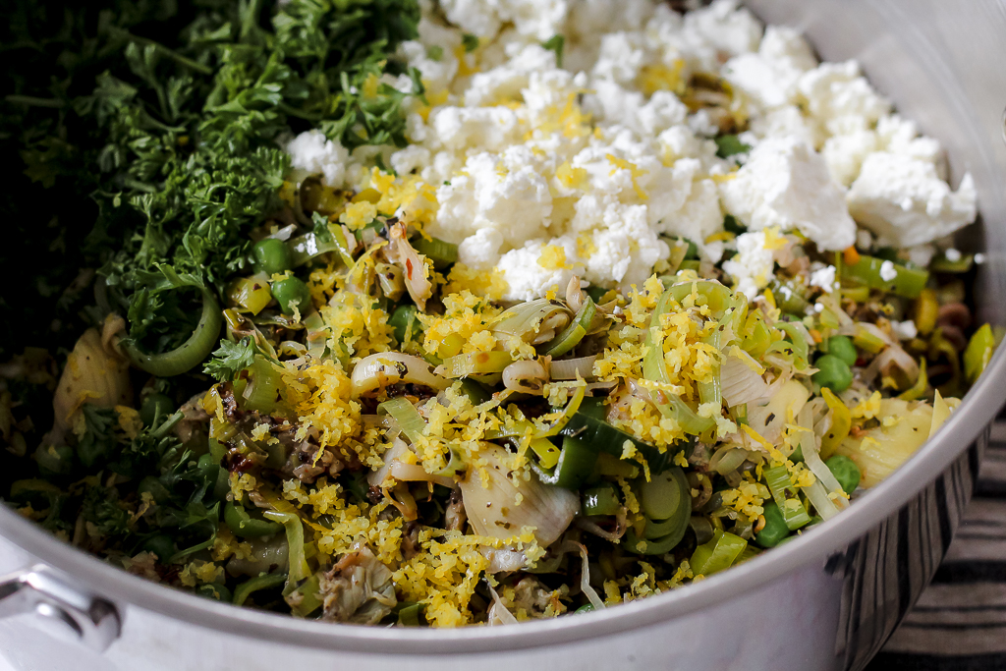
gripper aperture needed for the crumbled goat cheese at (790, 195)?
0.9 inches
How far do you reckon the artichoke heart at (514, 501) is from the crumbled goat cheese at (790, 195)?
4.6 inches
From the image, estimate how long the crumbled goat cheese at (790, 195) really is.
1.4 inches
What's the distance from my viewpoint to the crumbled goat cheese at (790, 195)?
10.4 inches
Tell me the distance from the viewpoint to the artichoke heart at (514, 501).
8.4 inches
